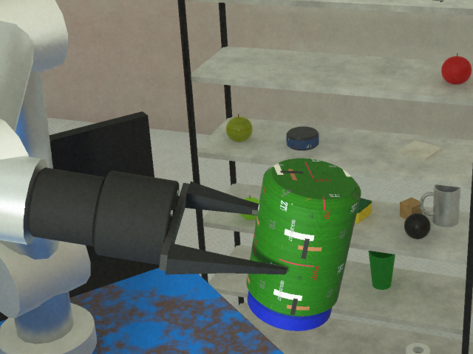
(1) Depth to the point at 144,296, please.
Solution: 131.2 centimetres
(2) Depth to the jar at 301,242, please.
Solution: 72.5 centimetres
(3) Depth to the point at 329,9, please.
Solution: 370.6 centimetres
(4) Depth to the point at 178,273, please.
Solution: 72.3 centimetres
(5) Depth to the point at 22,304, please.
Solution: 110.6 centimetres
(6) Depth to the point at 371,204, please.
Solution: 251.2 centimetres
